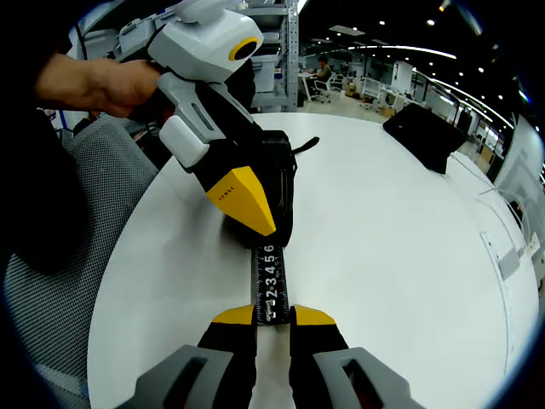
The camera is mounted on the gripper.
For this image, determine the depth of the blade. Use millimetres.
128
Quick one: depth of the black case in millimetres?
135
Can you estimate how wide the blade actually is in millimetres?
21
